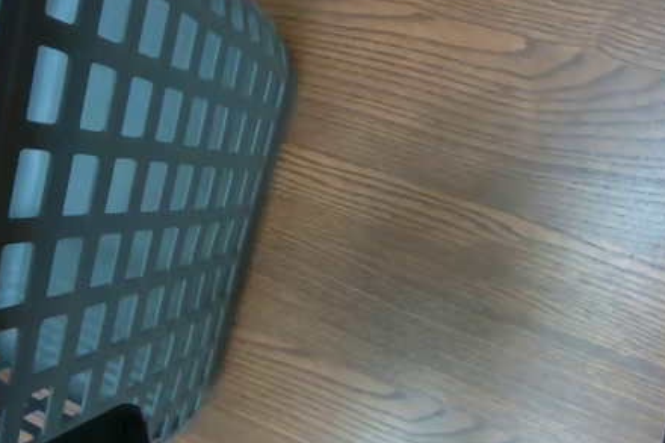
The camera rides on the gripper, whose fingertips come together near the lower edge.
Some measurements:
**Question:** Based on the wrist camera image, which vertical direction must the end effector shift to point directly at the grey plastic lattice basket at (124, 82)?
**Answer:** Shift up.

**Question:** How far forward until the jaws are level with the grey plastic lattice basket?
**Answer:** Estimated 145 mm.

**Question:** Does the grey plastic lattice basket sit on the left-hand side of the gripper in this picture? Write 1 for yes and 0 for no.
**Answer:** 1

